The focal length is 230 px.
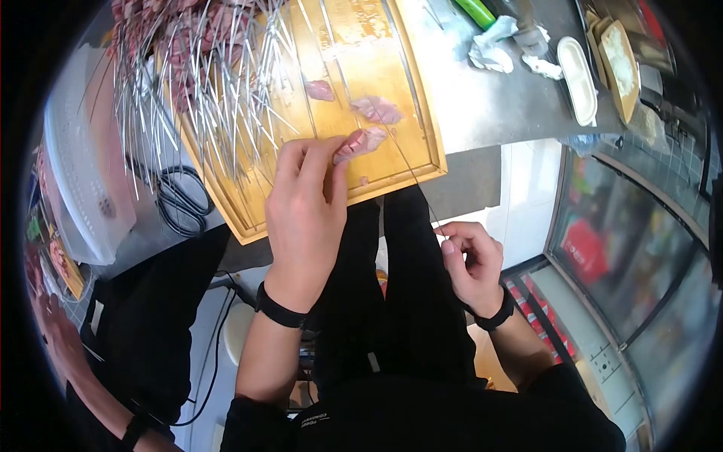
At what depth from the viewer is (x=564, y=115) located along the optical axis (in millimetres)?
241

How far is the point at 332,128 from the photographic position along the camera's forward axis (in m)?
0.212

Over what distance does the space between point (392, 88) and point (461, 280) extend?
0.213 meters

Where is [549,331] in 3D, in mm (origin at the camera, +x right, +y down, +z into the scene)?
(1265, 725, 1209)

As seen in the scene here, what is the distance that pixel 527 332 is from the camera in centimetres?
25.9

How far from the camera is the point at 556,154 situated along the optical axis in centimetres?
110.2

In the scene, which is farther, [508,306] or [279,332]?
[508,306]

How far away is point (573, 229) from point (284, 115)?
1824 millimetres

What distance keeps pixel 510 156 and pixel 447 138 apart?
3.702 ft

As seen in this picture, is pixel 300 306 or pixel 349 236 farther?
pixel 349 236

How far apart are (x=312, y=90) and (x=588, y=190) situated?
5.343ft

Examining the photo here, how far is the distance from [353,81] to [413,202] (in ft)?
1.781

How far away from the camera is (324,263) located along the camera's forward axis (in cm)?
19.9

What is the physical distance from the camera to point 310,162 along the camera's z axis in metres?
0.171

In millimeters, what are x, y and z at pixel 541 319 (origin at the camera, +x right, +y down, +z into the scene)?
(1224, 646, 1290)

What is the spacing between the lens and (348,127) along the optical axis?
213 mm

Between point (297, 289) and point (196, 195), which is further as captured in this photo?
point (196, 195)

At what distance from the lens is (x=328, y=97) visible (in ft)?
0.623

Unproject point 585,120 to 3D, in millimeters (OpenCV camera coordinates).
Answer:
(340, -179, 221)

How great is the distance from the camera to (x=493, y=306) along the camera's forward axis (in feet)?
0.853

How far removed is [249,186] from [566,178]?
1713 millimetres
